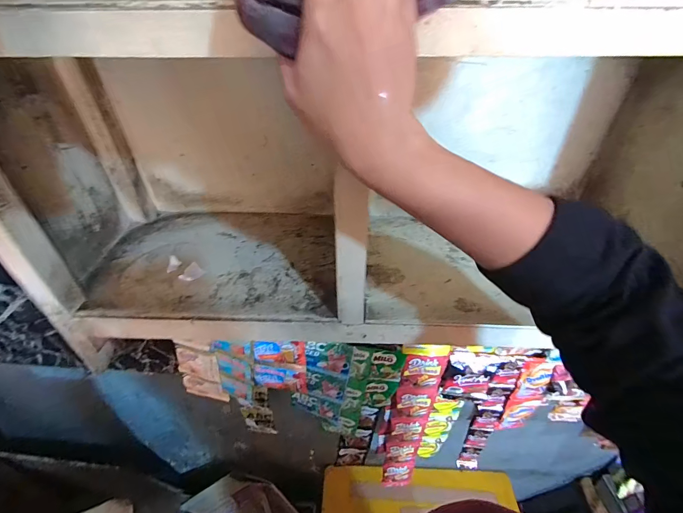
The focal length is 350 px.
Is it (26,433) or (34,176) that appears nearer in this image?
(34,176)

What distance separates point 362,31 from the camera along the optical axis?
0.618 ft

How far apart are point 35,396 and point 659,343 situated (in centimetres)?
156.9

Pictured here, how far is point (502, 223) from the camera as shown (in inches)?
9.49

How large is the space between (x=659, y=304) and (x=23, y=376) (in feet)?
5.02

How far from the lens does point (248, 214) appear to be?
637 millimetres

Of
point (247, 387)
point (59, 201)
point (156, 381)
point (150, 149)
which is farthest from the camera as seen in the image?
point (156, 381)

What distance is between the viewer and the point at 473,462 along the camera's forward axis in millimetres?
910

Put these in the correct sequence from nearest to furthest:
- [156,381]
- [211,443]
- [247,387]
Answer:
[247,387]
[156,381]
[211,443]

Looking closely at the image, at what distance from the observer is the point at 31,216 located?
40.2 centimetres

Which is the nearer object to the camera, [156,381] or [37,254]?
[37,254]

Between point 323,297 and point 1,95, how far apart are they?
428mm

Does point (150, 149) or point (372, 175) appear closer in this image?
point (372, 175)

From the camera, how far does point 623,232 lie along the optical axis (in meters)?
0.25

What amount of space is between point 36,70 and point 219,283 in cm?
34.3

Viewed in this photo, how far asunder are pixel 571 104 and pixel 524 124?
0.218 ft

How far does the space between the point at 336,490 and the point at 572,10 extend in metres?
1.52

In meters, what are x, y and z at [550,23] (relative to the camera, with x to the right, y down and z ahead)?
(0.144, -0.160, 0.238)

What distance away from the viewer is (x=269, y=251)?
21.89 inches

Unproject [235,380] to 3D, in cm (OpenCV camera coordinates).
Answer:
(-23.1, 27.0, 76.8)

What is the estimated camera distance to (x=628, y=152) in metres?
0.47

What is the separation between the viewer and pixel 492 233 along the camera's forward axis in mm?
244

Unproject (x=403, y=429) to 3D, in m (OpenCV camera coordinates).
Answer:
(0.151, 0.418, 0.847)
